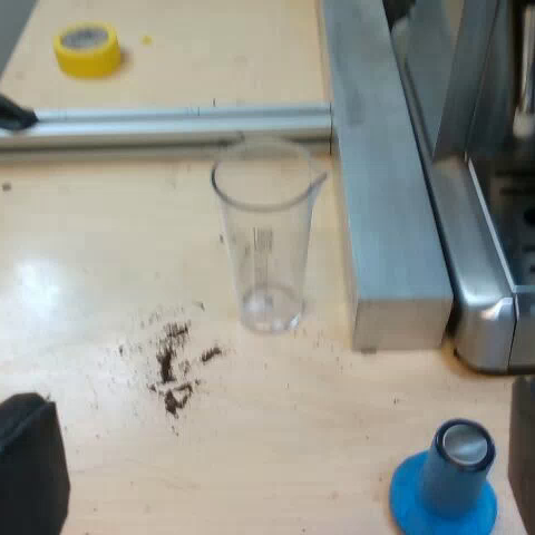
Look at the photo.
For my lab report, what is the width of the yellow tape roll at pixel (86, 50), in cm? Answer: 5.6 centimeters
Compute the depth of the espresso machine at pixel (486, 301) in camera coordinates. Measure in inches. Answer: 13.9 inches
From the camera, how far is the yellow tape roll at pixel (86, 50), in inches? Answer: 22.6 inches
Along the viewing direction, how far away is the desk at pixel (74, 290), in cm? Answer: 43.3 centimeters
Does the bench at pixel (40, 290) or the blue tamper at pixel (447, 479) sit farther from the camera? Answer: the bench
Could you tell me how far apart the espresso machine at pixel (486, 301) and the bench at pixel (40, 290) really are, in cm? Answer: 27.2 centimeters
